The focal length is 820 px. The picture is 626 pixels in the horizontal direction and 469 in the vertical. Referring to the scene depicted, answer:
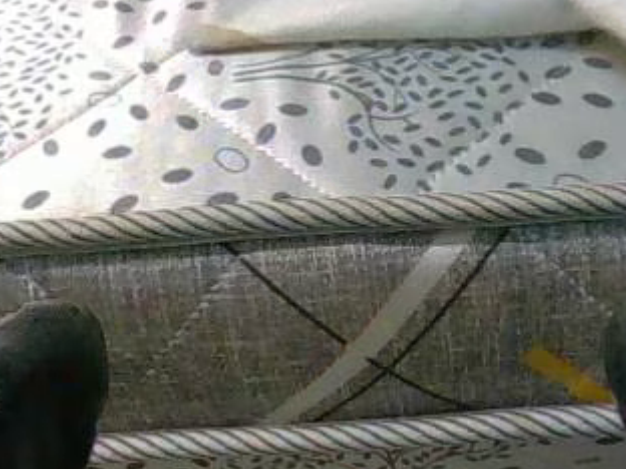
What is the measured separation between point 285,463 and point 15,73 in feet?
0.518

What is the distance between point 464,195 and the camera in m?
0.216

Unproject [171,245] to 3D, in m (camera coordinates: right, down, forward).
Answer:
(-0.039, 0.003, 0.222)

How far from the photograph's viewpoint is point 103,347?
10.2 cm

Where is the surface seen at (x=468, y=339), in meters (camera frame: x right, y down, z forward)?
(0.042, 0.029, 0.222)

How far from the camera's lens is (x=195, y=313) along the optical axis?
22.3 cm

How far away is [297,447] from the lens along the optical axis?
0.239 m

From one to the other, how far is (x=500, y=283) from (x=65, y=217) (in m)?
0.120

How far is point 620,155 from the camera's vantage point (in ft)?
0.720

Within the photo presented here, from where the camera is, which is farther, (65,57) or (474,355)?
(65,57)

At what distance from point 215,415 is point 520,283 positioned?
3.77 inches

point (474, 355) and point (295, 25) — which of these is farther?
point (295, 25)

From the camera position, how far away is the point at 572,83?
0.241 m

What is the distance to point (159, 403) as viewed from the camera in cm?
23.7

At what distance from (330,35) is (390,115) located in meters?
0.045

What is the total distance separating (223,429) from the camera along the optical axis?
0.241 meters

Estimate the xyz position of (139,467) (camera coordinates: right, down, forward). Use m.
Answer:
(-0.055, 0.075, 0.256)

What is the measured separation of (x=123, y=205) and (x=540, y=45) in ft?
0.442

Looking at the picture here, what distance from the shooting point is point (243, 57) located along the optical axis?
0.266m

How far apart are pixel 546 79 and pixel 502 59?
16mm

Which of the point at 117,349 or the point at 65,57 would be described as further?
the point at 65,57
